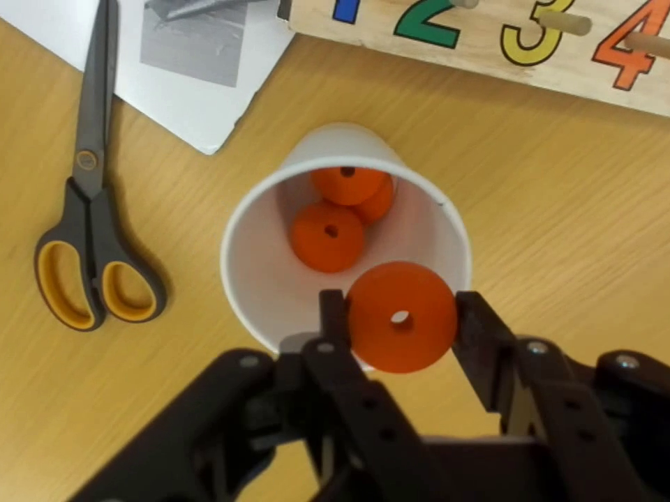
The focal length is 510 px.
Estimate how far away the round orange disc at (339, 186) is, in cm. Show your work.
True size ≈ 3.2 cm
Edge pixels: (314, 186), (380, 186)
Size in pixels = 380 − 314 = 66 px
Distance = focal length × true size / size in pixels = 510 × 3.2 / 66 = 24.7 cm
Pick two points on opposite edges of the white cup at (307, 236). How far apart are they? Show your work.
True size ≈ 7.6 cm
Edge pixels: (220, 265), (441, 192)
Size in pixels = √((441 − 220)² + (265 − 192)²) = 233 px
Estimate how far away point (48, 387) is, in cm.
36.7
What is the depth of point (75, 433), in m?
0.39
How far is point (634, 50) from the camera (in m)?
0.23
